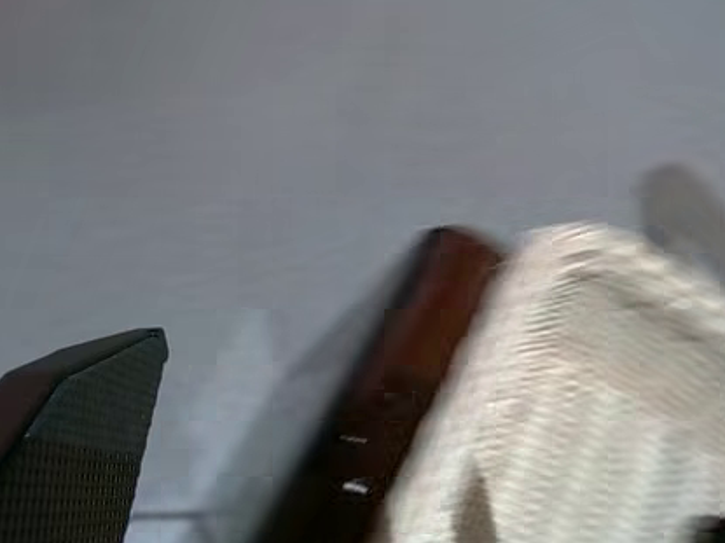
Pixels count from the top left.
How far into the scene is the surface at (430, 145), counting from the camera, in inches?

It's roughly 30.4 in from the lens.

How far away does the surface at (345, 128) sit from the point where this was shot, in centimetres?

Maybe 76.7 cm.

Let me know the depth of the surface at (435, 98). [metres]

I'd estimate 0.804 m.

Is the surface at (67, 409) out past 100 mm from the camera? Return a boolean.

false

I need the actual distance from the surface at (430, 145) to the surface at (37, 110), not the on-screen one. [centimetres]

Somewhere around 42.0 cm.

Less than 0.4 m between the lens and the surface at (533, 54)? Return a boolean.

false

